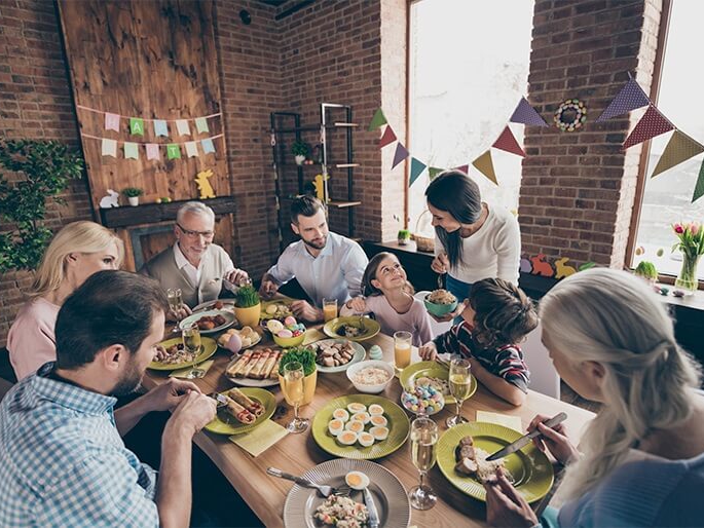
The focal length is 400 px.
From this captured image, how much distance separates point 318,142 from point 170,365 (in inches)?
142

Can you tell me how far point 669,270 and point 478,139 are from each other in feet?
6.11

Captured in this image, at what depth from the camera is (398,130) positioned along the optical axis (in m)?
4.30

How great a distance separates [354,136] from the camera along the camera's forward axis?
439 cm

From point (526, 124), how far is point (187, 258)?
2.58m

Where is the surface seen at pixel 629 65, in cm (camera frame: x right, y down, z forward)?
(172, -123, 251)

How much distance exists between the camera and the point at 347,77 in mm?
4308

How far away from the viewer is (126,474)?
949mm

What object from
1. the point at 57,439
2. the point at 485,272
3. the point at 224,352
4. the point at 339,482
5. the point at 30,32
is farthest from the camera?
the point at 30,32

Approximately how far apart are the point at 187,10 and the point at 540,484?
17.0 ft

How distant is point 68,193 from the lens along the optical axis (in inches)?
159

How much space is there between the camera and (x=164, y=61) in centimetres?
430

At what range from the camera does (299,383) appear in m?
1.28

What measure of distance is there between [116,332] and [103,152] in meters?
3.75

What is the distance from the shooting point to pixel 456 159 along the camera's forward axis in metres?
3.97

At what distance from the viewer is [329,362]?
1594 millimetres

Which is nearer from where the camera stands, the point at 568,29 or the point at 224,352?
the point at 224,352

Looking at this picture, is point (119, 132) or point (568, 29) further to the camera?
point (119, 132)

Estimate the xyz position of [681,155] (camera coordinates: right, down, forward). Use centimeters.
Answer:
(179, -59, 220)

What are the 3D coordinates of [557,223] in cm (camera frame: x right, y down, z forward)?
(153, -30, 300)

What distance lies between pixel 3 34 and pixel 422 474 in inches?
192

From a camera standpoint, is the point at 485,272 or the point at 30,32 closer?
the point at 485,272

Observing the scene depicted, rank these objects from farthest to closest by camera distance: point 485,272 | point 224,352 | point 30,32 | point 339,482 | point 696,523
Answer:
point 30,32, point 485,272, point 224,352, point 339,482, point 696,523
